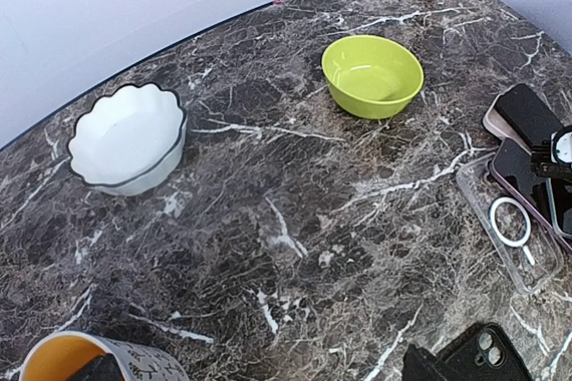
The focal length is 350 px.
Which side of the image centre has room free of the dark phone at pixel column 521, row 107, right or left?
=> left
Seen from the wrist camera, should the robot steer its gripper right or left to retreat from the dark phone?
=> left
